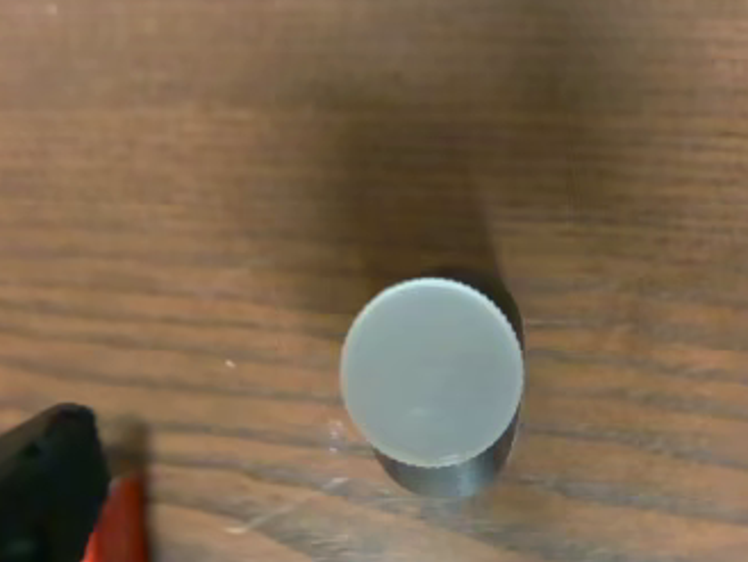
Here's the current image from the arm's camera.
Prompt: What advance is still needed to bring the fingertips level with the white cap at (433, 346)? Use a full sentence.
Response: To be level with the white cap at (433, 346), the gripper must still advance 2.3 cm.

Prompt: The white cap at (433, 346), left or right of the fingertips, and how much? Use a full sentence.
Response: For the fingers to line up with the white cap at (433, 346), the hand should shift 0.2 cm right.

